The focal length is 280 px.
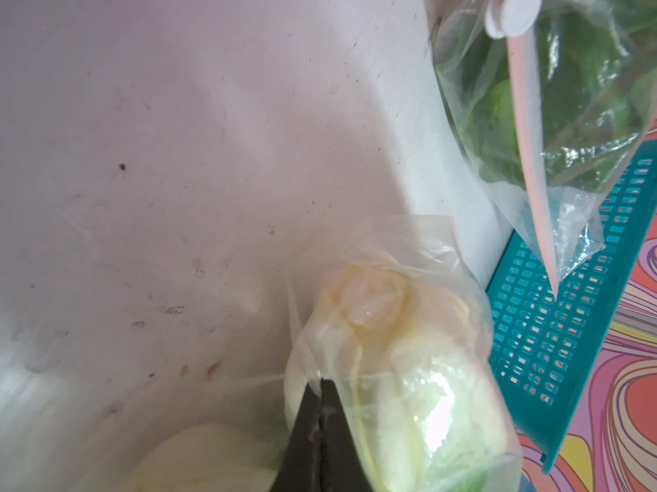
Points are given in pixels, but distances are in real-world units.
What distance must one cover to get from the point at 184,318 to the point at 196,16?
0.095 metres

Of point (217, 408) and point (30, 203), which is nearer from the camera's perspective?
point (30, 203)

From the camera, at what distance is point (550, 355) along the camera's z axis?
0.275 meters

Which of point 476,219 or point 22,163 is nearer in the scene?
point 22,163

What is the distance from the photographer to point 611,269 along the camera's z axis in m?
0.270

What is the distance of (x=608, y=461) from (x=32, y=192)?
96.0cm

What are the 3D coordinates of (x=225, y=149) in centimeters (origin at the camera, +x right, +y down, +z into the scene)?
(-3.6, -3.2, 9.5)

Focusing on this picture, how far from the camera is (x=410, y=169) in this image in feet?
0.570

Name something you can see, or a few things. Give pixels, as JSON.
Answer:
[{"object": "clear zip-top bag", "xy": [386, 251]}]

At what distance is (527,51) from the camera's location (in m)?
0.111

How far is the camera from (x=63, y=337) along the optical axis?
8.0 centimetres

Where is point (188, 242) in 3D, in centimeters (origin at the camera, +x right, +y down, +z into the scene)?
(-5.0, -0.1, 9.6)

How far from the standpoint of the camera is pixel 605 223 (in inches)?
11.45

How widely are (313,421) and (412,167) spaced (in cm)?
14.6

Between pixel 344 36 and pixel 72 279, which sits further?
pixel 344 36

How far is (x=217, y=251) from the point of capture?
10.5cm

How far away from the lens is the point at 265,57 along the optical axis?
0.313ft

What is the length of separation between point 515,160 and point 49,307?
211 mm
